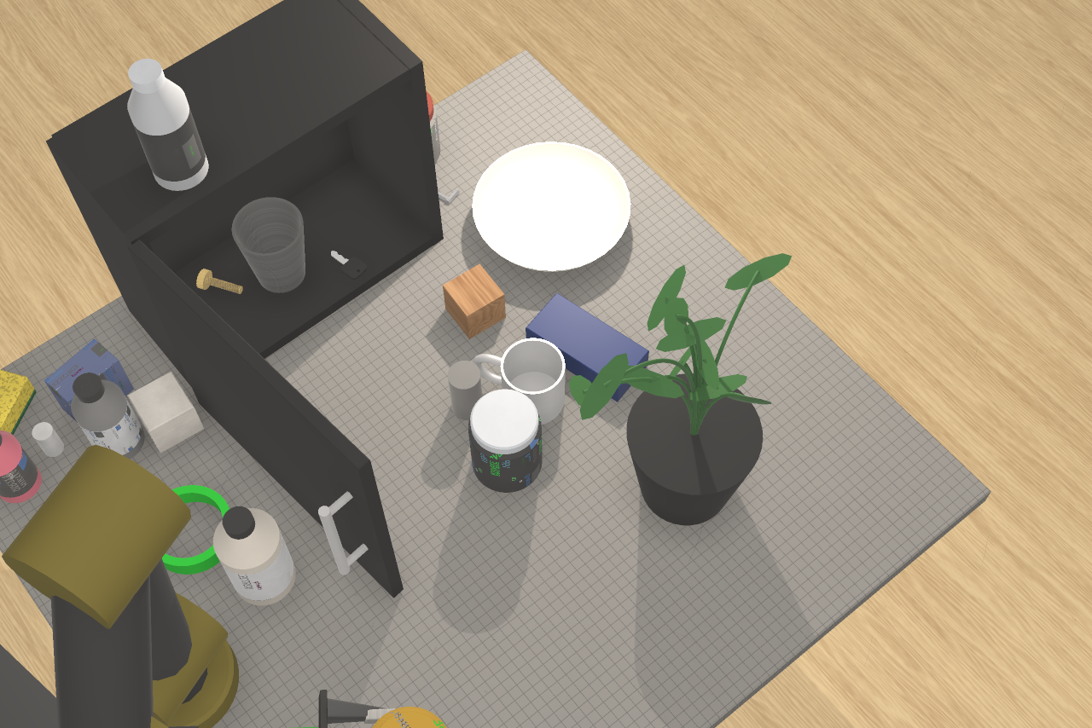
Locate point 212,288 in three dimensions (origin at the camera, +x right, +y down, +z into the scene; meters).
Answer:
(-0.395, -0.090, 1.690)

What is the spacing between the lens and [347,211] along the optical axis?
1745 millimetres

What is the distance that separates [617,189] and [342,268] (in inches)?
13.65

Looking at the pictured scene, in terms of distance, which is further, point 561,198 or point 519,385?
point 561,198

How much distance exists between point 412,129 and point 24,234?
1536 mm

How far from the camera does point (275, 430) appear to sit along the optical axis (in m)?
1.396

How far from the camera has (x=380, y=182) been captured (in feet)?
5.760

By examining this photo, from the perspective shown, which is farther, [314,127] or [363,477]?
[314,127]

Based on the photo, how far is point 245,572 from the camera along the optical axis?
1428 millimetres

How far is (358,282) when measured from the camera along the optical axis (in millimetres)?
1694

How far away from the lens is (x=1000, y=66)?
9.890 ft

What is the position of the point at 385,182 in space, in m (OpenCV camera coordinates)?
(-0.197, -0.222, 1.744)

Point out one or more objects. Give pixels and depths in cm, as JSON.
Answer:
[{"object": "mug", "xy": [531, 374], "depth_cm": 164.4}, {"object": "cylinder", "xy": [48, 439], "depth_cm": 156.7}]

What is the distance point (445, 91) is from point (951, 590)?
1429 millimetres

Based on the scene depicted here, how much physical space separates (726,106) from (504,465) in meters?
1.646

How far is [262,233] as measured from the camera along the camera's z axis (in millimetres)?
1673

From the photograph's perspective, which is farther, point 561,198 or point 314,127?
point 561,198

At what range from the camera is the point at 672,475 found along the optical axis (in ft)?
4.741
